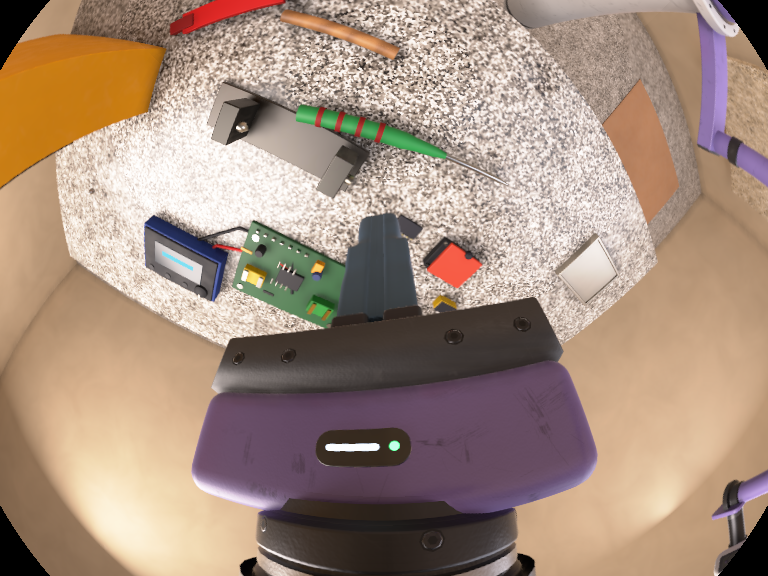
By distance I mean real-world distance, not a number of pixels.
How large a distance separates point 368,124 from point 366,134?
0.050 ft

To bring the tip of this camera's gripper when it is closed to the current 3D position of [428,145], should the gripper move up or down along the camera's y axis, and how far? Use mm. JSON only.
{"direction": "up", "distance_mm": 180}

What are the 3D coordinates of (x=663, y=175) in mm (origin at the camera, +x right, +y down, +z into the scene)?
(1796, -723, 907)

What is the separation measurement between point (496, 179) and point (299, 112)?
1.051 ft

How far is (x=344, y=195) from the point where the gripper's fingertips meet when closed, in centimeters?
32.1

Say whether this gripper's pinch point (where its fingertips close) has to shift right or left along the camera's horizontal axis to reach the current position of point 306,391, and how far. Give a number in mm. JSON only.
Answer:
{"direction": "left", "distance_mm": 18}

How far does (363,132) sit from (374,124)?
0.78 inches

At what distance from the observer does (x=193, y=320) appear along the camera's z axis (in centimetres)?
66.2

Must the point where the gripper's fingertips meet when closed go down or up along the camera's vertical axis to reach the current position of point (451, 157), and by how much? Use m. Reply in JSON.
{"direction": "up", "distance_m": 0.169}

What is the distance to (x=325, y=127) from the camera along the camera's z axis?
0.33m

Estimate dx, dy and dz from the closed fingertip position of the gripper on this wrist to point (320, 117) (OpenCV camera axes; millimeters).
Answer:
(-88, -208, 161)

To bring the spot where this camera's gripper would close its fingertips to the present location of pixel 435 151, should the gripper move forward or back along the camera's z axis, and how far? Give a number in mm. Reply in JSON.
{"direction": "forward", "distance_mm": 204}

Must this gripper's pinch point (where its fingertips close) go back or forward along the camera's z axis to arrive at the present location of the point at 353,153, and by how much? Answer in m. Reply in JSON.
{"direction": "forward", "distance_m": 0.210}

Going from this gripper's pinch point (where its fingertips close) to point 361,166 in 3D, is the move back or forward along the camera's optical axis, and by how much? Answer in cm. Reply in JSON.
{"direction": "forward", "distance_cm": 24.1}

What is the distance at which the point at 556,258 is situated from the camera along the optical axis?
523mm

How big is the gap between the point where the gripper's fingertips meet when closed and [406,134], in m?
0.27

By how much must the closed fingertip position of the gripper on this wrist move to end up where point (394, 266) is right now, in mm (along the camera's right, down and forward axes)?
(5, 22, -48)

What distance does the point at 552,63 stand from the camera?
0.26m

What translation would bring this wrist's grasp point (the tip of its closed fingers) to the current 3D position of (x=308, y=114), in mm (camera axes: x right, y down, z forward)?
(-105, -214, 158)

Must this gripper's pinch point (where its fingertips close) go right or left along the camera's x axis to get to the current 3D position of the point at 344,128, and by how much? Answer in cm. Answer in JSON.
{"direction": "left", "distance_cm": 5.5}
